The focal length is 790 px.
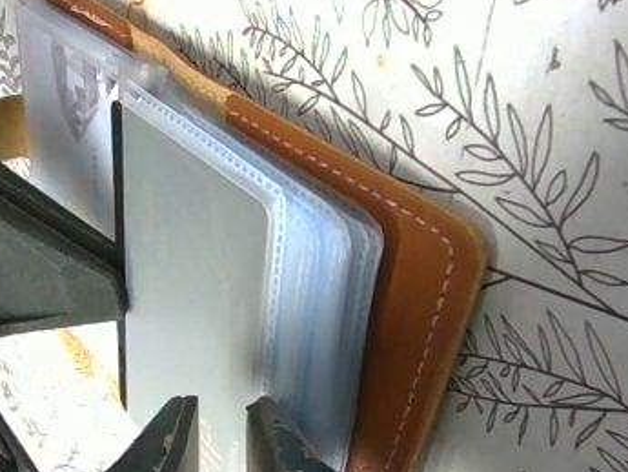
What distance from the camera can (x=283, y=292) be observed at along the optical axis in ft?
0.44

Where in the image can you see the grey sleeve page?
(193,272)

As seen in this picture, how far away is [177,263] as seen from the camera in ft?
0.53

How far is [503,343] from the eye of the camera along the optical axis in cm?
11.4

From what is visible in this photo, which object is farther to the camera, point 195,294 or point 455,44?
point 195,294

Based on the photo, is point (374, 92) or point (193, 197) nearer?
point (374, 92)

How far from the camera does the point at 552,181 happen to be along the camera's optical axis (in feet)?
0.34

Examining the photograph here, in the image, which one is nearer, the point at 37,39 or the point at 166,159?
the point at 166,159

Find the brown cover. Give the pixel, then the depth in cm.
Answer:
(412,308), 11.9 cm

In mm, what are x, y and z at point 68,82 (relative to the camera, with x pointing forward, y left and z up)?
(195, 61, 38)

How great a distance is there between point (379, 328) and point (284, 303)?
1.8cm

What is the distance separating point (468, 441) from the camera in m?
0.12

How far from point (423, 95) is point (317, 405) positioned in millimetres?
54

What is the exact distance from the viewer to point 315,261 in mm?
125

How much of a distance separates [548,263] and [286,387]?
0.180 ft

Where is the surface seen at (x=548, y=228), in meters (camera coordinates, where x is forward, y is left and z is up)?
(0.104, -0.029, 0.001)

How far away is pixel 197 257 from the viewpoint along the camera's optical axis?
15.5cm

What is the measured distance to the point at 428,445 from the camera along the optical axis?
13.0 centimetres

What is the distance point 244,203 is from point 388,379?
0.128 ft
